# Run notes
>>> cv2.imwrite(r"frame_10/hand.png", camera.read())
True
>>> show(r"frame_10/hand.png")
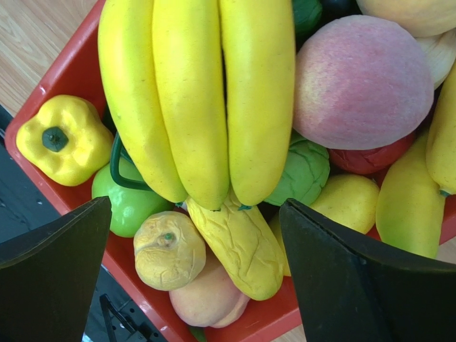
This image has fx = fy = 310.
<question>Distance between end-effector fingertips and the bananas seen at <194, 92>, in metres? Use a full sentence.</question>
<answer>Right now, the bananas seen at <194, 92> is 0.058 m from the gripper tips.</answer>
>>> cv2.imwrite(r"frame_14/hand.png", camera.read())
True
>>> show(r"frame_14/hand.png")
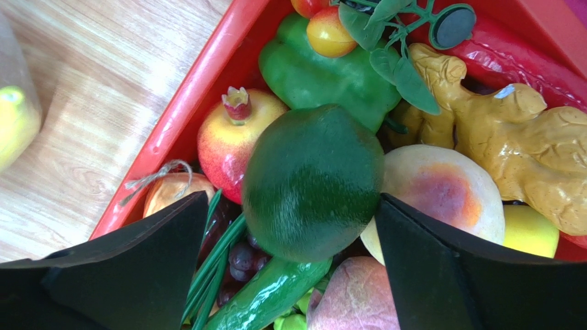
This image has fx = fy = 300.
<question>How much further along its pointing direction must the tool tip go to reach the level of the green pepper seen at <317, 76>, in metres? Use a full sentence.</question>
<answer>Along the gripper's pointing direction, the green pepper seen at <317, 76> lies ahead of the fingertips by 0.060 m.</answer>
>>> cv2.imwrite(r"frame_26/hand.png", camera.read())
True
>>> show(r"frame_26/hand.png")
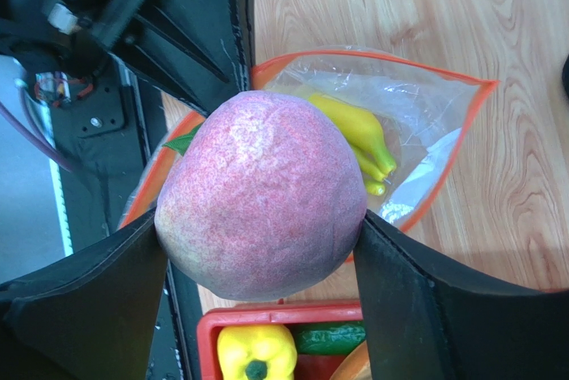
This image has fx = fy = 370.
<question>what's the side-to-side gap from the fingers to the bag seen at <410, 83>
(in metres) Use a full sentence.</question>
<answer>For the fingers to line up with the bag seen at <410, 83>, the hand should shift 0.161 m right.</answer>
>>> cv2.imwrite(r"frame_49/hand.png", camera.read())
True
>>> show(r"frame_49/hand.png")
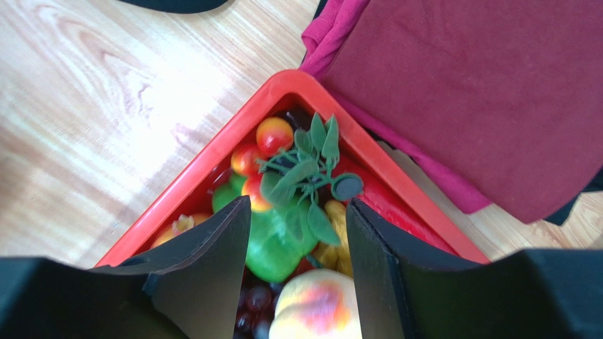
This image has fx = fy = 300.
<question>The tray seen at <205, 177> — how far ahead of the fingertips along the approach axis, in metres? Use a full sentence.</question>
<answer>For the fingertips to be even with the tray seen at <205, 177>, the arm must advance 0.039 m.</answer>
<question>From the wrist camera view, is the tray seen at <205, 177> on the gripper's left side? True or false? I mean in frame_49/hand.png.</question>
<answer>true</answer>
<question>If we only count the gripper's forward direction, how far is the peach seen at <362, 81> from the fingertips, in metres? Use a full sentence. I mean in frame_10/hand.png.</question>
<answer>Moving straight along its axis, the tool tip reaches the level of the peach seen at <362, 81> after 0.045 m.</answer>
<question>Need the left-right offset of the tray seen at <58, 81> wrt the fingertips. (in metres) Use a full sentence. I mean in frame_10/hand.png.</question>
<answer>Laterally, the tray seen at <58, 81> lies away from the gripper tips by 0.115 m left.</answer>
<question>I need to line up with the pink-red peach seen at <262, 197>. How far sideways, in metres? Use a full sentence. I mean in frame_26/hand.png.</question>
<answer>The arm's lateral step to align the jaws with the pink-red peach seen at <262, 197> is 0.002 m right.</answer>
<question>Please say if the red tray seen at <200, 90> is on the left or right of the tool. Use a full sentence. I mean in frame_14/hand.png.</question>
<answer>To line up with the red tray seen at <200, 90>, the gripper must shift left.</answer>
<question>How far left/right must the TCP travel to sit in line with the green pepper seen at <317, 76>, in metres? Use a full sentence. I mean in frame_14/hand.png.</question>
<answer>With respect to the gripper tips, the lateral displacement of the green pepper seen at <317, 76> is 0.016 m right.</answer>
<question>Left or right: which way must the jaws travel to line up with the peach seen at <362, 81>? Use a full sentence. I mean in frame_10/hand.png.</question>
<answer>Measured against the claw, the peach seen at <362, 81> lies right.</answer>
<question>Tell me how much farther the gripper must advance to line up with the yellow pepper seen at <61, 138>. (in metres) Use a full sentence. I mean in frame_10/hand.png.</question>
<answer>Ignoring sideways offset, the yellow pepper seen at <61, 138> is ahead of the fingertips along the gripper's axis by 0.099 m.</answer>
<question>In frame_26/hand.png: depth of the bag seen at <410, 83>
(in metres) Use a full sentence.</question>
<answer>The estimated depth of the bag seen at <410, 83> from the camera is 0.383 m.</answer>
